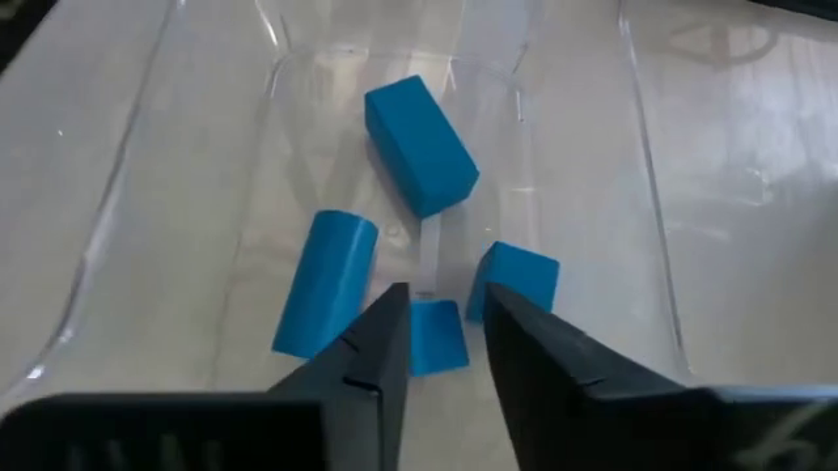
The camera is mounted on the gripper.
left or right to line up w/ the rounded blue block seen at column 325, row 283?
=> left
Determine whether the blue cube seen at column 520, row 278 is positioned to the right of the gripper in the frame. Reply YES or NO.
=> YES
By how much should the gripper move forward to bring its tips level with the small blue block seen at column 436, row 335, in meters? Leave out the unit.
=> 0.040
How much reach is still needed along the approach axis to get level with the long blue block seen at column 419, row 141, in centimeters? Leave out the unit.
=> 8.9
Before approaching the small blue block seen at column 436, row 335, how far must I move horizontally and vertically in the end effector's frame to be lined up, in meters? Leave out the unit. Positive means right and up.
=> (-0.003, -0.037)
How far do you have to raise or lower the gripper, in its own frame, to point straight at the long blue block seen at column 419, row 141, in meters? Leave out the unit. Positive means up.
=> 0.028
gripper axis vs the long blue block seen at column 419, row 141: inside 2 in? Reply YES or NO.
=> YES
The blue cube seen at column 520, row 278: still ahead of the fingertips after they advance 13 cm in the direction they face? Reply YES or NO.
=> NO
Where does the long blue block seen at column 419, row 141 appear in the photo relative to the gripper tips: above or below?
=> above
